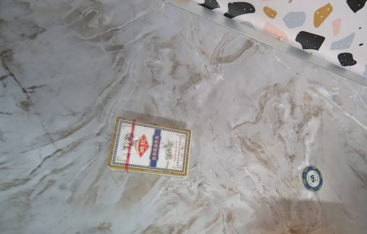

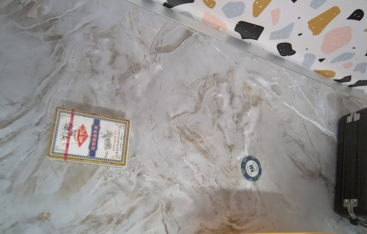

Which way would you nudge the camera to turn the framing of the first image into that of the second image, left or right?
right
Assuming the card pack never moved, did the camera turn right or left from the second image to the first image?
left
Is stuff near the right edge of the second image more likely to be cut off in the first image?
yes
